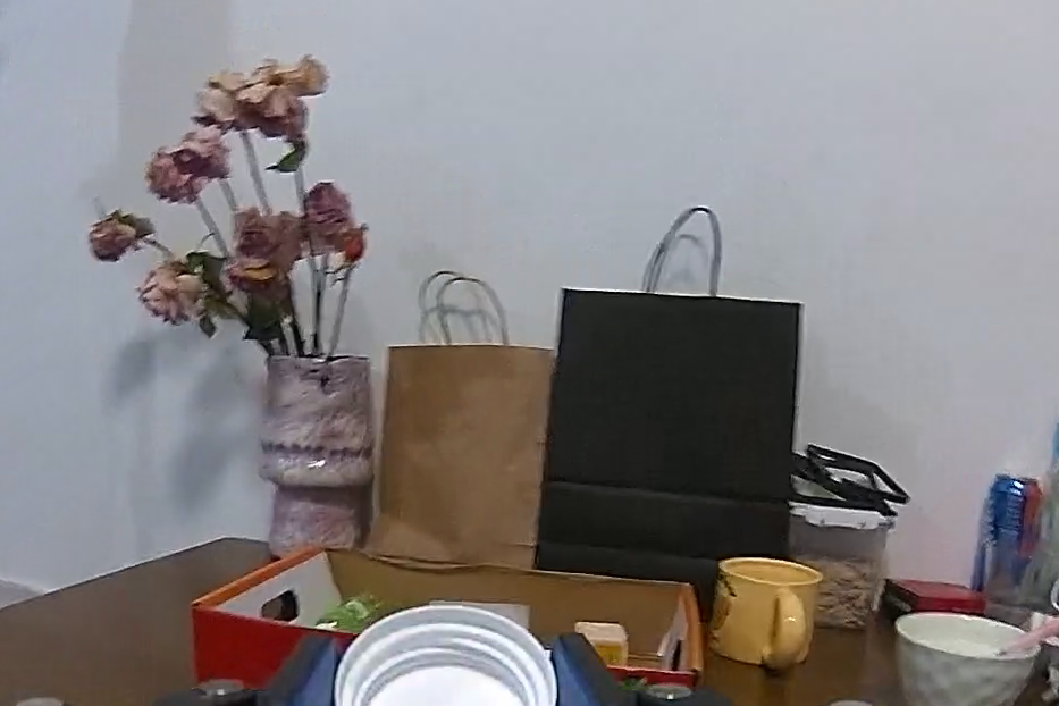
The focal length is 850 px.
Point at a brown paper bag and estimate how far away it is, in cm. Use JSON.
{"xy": [468, 453], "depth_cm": 94.7}
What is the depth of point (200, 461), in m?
1.149
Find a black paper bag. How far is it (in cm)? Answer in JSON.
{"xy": [678, 419], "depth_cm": 82.9}
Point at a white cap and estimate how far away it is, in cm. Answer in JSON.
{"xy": [445, 703], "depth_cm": 13.7}
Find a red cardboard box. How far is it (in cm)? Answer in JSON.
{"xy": [244, 644], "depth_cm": 53.7}
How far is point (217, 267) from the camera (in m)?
0.971
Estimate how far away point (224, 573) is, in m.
0.907
